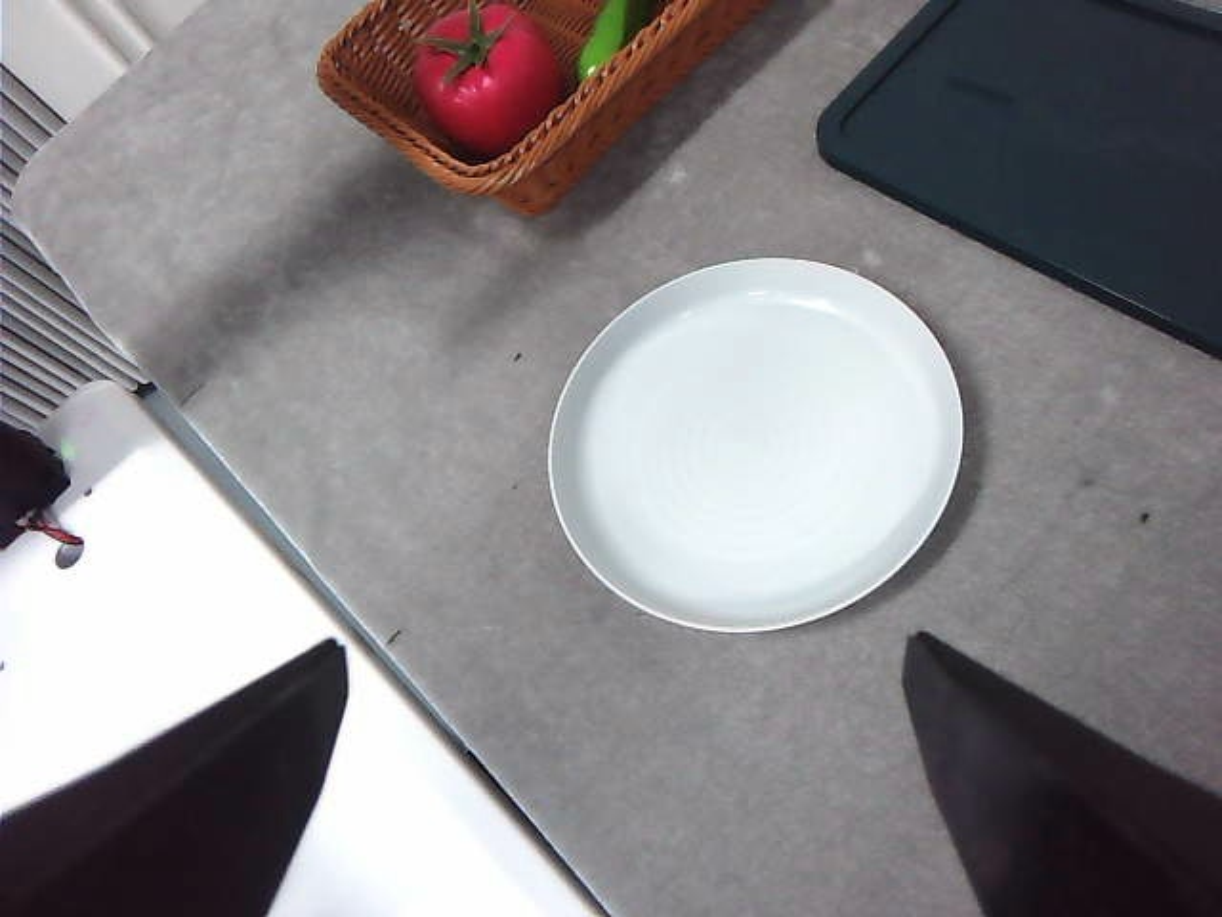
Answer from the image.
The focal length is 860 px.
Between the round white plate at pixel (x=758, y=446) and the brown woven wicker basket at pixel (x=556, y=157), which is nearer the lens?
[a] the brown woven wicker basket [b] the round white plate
[b]
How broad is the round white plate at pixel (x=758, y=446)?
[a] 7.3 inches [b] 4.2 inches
[a]
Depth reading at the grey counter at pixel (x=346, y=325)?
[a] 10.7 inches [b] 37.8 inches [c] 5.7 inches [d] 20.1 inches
[d]
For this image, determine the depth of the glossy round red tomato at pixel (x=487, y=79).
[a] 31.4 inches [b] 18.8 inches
[b]
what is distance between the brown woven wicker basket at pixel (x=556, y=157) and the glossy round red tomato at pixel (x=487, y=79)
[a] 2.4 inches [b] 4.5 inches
[a]
